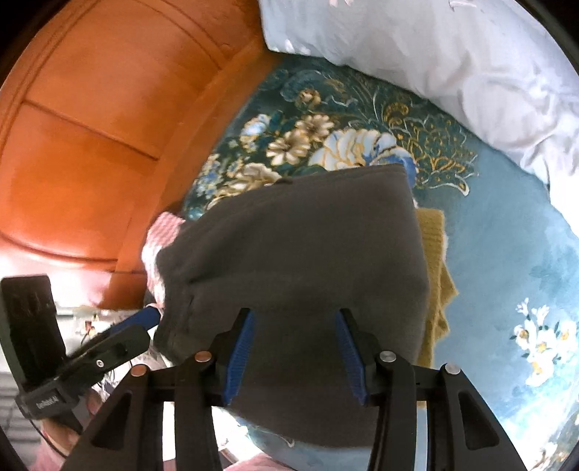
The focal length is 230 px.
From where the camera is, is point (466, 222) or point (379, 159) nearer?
point (466, 222)

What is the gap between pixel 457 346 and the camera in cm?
22.5

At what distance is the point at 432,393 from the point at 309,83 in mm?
567

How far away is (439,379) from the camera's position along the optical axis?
5.7 cm

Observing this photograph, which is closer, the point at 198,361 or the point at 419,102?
the point at 198,361

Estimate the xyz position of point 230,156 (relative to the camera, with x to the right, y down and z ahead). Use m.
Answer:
(-0.138, -0.187, 0.501)

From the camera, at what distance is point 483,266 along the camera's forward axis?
23.4 cm

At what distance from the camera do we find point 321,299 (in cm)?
14.4

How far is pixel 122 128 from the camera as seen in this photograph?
0.360m

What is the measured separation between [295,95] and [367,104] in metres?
0.174

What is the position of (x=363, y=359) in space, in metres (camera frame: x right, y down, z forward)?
(0.028, 0.046, 0.072)

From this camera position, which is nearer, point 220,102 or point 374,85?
point 374,85

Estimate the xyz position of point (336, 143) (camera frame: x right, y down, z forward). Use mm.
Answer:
(85, -171, 390)

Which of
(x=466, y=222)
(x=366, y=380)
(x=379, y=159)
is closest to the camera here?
(x=366, y=380)

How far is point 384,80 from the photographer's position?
346mm

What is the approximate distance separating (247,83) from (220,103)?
9.2 cm

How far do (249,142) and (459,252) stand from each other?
0.464 metres

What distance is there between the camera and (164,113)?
422mm

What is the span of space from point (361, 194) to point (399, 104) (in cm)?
31.5

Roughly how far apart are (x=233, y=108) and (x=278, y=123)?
0.164 meters

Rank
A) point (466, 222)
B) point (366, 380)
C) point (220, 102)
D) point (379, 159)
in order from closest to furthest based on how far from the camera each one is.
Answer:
point (366, 380) → point (466, 222) → point (379, 159) → point (220, 102)

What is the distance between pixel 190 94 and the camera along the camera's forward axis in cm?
43.7

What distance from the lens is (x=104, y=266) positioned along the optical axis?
48.2 centimetres
